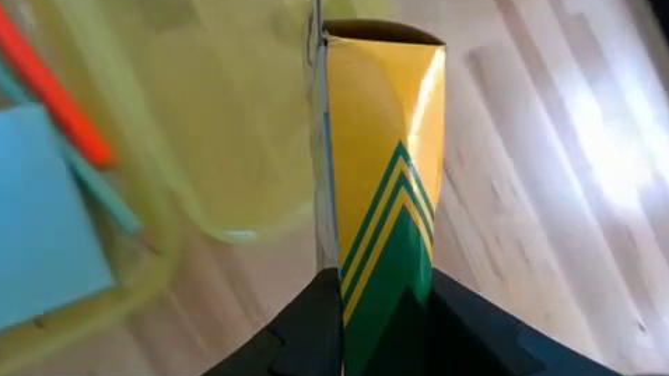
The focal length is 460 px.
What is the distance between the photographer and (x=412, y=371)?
0.084 meters

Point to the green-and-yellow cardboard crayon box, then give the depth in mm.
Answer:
(384,167), 80 mm

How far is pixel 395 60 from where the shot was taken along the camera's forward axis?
3.19 inches

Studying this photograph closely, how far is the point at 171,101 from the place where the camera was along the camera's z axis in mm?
212

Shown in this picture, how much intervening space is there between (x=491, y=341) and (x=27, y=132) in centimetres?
18.4

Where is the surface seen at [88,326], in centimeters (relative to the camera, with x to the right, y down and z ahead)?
(-10.0, 5.7, 18.4)

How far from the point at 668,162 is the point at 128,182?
1.164 ft

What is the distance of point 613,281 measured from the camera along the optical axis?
0.955 ft

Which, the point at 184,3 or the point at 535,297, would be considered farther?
the point at 535,297

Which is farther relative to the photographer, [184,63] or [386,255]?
[184,63]

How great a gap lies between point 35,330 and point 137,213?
59 millimetres

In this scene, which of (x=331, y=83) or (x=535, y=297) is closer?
(x=331, y=83)

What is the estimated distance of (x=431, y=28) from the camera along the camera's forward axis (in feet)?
0.889

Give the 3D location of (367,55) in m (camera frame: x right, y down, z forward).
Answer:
(0.006, -0.023, 0.081)

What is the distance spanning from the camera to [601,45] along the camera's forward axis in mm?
321

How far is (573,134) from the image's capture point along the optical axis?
298 millimetres

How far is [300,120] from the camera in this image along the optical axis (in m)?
0.233

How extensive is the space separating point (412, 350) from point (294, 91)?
0.570 feet
